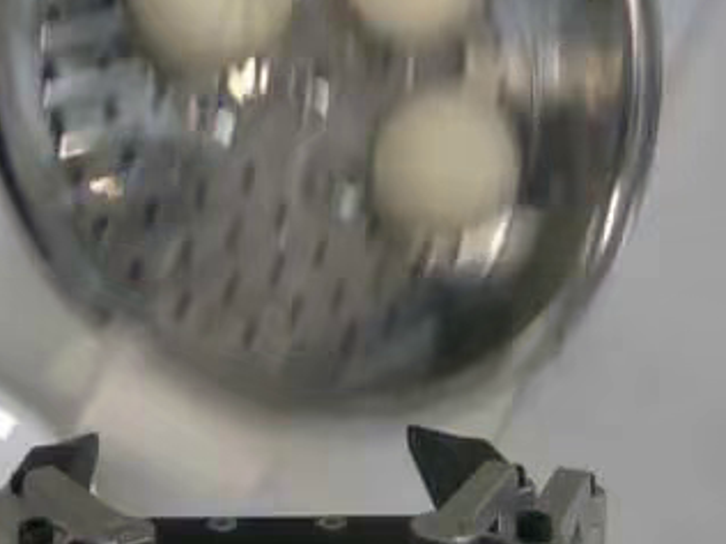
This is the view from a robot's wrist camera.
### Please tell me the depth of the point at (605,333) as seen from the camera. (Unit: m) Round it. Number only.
0.63

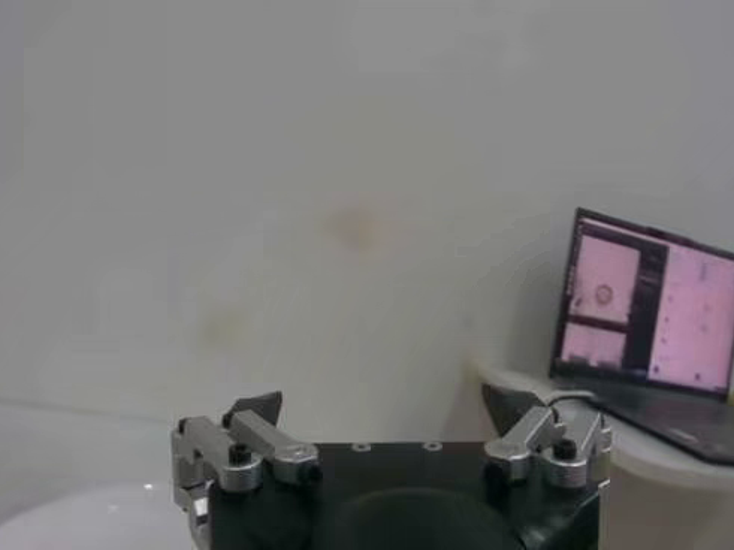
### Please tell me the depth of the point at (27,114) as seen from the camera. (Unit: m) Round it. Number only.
0.64

